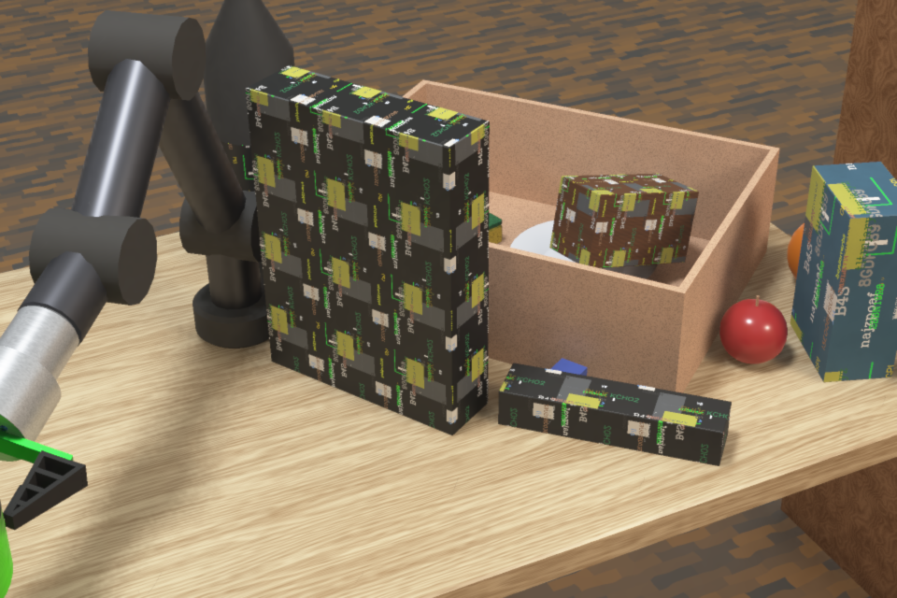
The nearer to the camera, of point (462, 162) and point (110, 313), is point (462, 162).
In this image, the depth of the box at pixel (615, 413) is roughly 4 ft.
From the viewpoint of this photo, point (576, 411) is 4 ft away.
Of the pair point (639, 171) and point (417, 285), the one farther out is point (639, 171).
